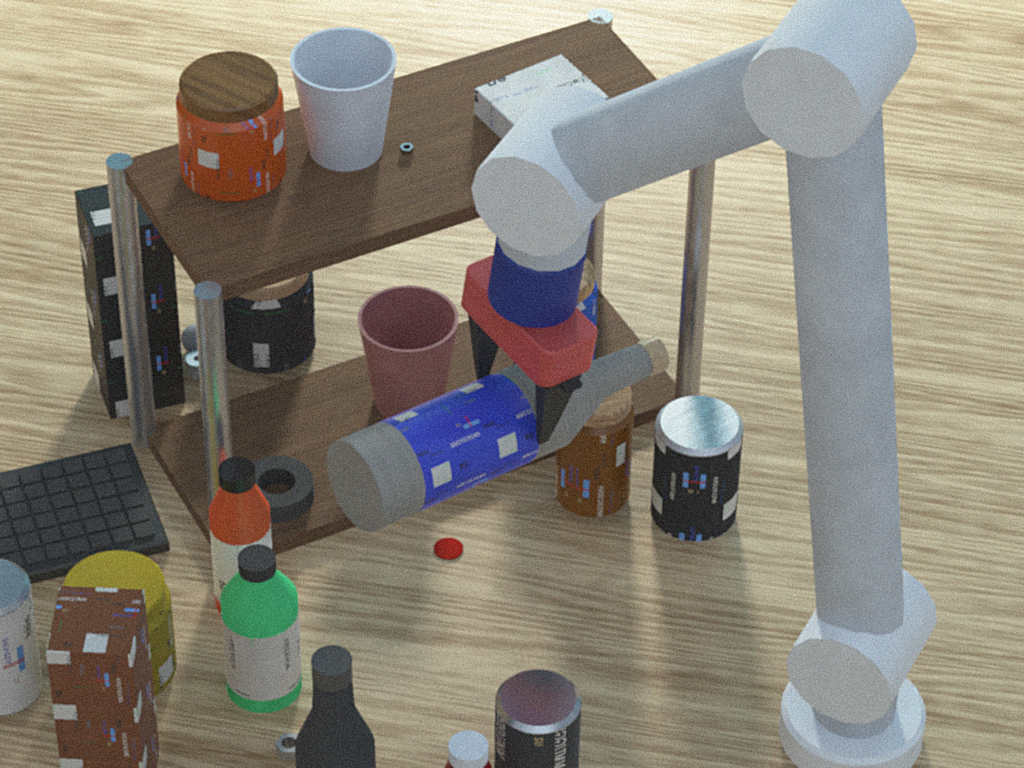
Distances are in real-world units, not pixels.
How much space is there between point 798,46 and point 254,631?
27.86 inches

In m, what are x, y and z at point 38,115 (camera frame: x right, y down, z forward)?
(-0.469, -0.266, 3.158)

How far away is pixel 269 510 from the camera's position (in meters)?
2.60

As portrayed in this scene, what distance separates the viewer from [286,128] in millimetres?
2637

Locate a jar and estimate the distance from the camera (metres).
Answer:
(598, 460), 2.698 metres

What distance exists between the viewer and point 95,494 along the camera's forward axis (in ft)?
9.01

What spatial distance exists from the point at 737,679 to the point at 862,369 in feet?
1.39

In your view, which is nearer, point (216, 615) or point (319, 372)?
point (216, 615)

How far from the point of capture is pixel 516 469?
9.167 ft

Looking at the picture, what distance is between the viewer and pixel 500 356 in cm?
288.0

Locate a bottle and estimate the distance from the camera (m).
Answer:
[261,634], 2.520 m

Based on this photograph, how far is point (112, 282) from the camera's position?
2.73m

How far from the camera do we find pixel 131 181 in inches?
101.88

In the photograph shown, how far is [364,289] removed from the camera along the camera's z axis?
2970mm

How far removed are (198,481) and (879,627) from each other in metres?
0.64

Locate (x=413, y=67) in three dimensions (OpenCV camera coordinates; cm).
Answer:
(-10.0, -32.0, 322.3)

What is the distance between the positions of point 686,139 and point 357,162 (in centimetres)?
44.7

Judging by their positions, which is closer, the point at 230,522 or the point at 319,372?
the point at 230,522
